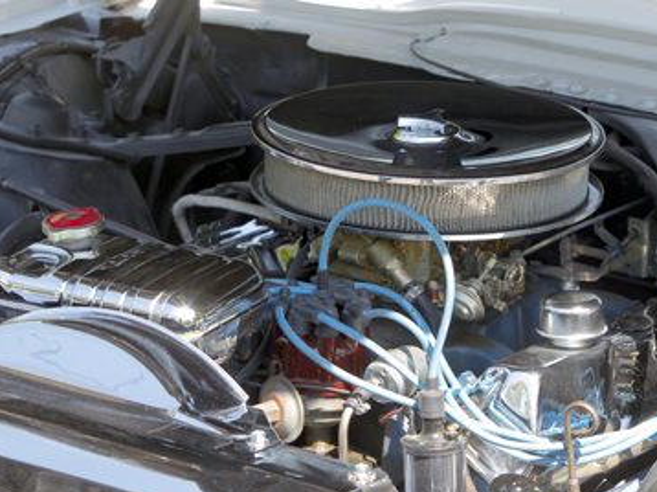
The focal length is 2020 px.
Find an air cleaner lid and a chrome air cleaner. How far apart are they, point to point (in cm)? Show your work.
Air cleaner lid: at (426, 129), depth ≈ 205.8 cm
Chrome air cleaner: at (430, 158), depth ≈ 200.5 cm
Difference across the image ≈ 3.4 cm
Depth difference = 205.8 - 200.5 = 5.3 cm
Total distance = √(difference across the image² + depth difference²) = √(3.4² + 5.3²) = 6.3 cm
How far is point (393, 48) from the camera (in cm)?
252.7
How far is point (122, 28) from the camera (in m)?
2.713
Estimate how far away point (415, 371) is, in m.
1.961
